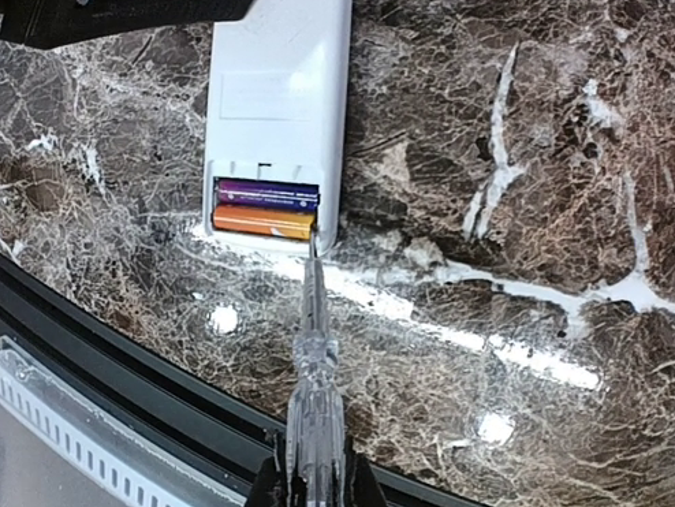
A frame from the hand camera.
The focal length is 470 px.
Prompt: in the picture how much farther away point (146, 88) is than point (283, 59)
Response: Approx. 3.9 cm.

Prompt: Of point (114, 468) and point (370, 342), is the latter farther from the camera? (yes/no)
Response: No.

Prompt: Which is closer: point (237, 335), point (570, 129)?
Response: Point (570, 129).

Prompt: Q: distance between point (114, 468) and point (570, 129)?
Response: Approx. 30.4 cm.

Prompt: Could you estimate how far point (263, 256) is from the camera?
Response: Approx. 19.4 cm.

